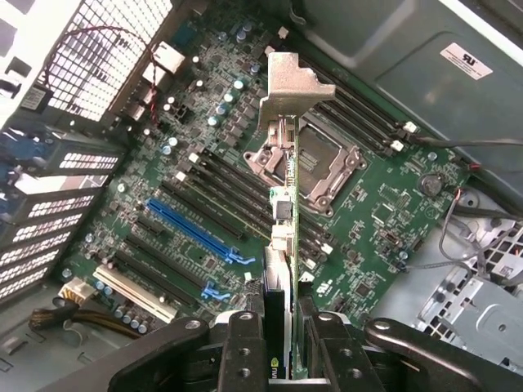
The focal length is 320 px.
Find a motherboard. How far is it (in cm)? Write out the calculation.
Pixel: (172, 244)
Edges: (134, 123), (380, 297)
Size in the image = √((380 - 134)² + (297 - 123)²) = 301 px
Real size ≈ 29.3 cm
Depth = focal length × real size / size in the image = 320 × 29.3 / 301 = 31.1 cm
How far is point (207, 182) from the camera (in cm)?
30.3
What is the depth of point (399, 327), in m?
0.102
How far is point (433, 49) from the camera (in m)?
0.207
